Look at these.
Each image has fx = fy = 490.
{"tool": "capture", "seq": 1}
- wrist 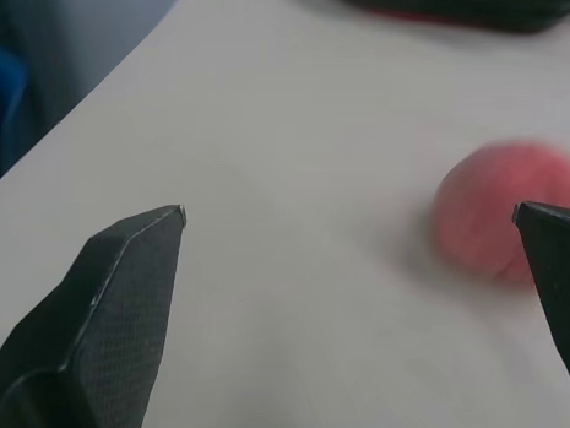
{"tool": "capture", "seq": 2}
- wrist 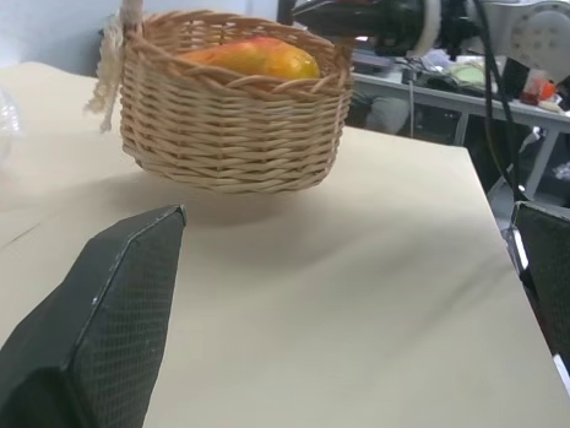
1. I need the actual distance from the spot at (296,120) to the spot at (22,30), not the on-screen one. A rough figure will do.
69cm
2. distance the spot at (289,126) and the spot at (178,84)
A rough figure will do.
9cm
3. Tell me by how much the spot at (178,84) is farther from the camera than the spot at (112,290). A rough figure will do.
27cm
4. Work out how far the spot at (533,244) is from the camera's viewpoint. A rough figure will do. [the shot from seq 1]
10cm
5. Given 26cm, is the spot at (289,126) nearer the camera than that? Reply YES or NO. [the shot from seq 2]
NO
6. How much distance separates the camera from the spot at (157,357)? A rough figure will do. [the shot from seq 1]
8cm
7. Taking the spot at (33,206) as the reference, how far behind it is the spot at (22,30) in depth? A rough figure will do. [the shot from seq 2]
42cm
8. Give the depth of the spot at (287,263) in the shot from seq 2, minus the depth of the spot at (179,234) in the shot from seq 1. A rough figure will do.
27cm
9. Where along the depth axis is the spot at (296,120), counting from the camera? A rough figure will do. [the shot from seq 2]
36cm
